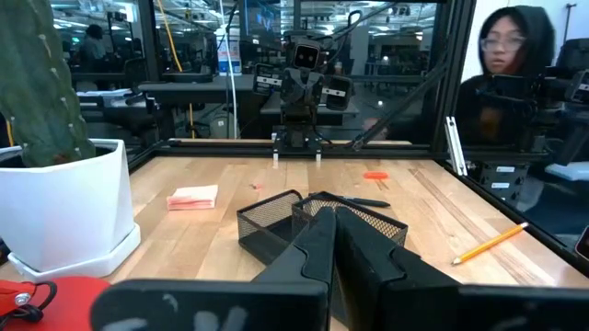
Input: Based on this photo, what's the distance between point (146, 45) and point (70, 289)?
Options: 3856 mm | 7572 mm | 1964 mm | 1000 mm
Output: 1000 mm
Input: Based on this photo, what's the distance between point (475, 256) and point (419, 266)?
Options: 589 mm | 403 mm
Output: 403 mm
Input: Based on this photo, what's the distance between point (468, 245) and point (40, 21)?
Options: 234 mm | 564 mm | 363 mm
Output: 564 mm
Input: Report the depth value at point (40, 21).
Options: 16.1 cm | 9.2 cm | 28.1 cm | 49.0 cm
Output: 28.1 cm
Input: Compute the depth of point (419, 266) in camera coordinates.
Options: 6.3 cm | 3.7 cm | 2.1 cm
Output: 6.3 cm
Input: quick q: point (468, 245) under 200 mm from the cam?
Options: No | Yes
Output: No
